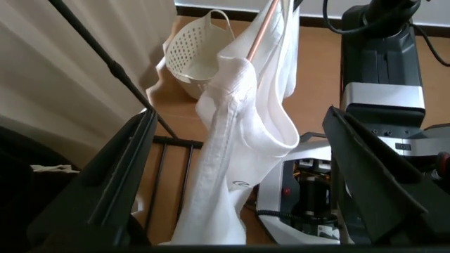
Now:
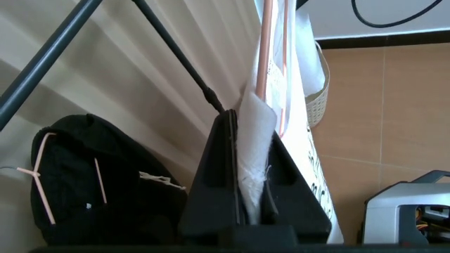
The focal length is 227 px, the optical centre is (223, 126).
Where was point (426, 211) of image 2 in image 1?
[300, 163]
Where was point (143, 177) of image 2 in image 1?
[36, 170]
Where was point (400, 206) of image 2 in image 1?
[284, 162]
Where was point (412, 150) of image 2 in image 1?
[294, 115]
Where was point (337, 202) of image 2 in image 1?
hidden
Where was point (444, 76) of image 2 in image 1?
[317, 56]
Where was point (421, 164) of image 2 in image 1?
[299, 126]
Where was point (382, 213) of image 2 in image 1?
[272, 169]
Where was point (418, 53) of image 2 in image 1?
[303, 33]
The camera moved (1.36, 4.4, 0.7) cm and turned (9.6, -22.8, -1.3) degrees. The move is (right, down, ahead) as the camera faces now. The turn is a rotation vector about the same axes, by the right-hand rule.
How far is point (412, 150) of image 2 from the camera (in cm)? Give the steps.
Match in image 1: (294, 115)
Lens distortion: small
Corrected for the turn = (294, 115) rotated by (-9.6, 22.8, 1.3) degrees = (416, 159)
Parallax in y = 159 - 150 = 9 px, too small to triangulate
Depth by eye: about 109.9 cm
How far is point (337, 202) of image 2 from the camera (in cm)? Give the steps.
Match in image 1: hidden, so can't triangulate
Depth by eye: about 111.0 cm
